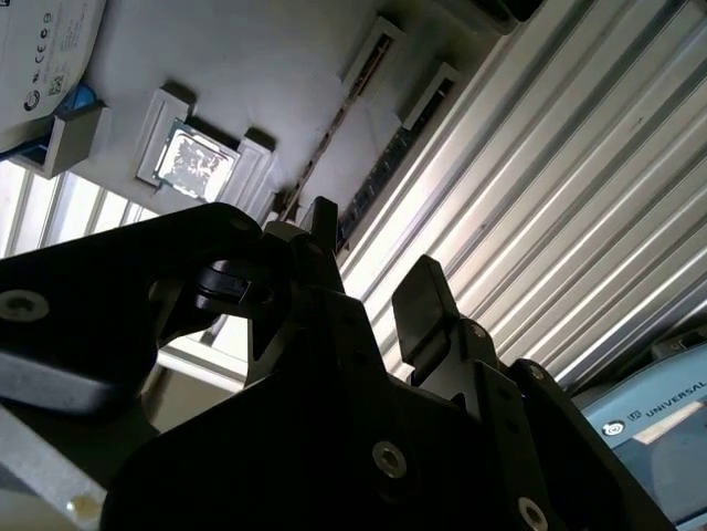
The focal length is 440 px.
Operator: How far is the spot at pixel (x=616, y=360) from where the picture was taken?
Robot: 344 mm, roughly.
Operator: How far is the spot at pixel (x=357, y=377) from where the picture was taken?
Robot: 75 mm, roughly.
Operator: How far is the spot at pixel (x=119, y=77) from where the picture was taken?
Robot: 222 mm, roughly.
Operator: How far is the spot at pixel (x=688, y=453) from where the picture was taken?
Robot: 354 mm, roughly.
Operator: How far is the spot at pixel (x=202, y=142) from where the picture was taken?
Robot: 230 mm, roughly.
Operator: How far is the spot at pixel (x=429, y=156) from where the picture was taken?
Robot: 255 mm, roughly.
